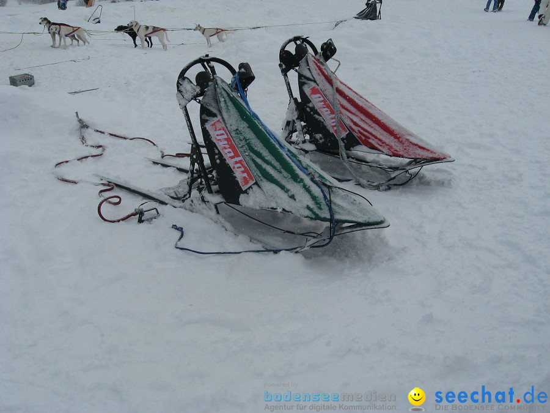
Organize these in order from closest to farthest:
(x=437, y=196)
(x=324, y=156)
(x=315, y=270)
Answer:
1. (x=315, y=270)
2. (x=437, y=196)
3. (x=324, y=156)

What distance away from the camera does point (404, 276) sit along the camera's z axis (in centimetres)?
285

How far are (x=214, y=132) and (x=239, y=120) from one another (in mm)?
238

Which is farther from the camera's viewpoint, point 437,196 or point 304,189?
point 437,196

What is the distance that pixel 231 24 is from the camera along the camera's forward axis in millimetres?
15180

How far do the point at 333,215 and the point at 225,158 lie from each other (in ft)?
3.36

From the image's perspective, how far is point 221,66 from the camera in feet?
27.1

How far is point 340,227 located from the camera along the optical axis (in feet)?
10.3

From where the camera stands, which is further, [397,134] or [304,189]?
[397,134]

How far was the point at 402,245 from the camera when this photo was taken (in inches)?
125

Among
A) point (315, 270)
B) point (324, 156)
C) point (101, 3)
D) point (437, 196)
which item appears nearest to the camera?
point (315, 270)

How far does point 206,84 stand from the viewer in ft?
11.0

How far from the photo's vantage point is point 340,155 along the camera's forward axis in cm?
438

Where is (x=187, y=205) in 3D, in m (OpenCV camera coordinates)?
(-0.81, -0.01, 3.79)

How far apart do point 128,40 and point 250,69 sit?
12297mm

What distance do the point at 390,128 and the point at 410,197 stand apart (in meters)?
0.78

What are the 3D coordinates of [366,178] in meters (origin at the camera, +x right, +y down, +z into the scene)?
(0.98, -0.30, 4.37)

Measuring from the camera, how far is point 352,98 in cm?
437

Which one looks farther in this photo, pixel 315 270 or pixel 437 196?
pixel 437 196

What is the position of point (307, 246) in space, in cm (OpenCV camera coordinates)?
(24, 30, 308)

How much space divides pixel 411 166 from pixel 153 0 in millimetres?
21208

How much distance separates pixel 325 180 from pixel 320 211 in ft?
0.94

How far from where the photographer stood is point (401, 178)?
4254 millimetres
